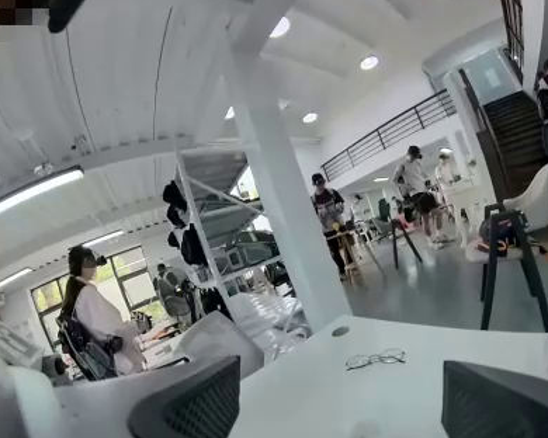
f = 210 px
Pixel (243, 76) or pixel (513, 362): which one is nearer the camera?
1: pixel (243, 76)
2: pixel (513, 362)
2
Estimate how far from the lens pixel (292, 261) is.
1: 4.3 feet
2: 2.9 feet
1
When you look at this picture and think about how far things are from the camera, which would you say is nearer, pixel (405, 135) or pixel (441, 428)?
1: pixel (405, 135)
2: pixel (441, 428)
2
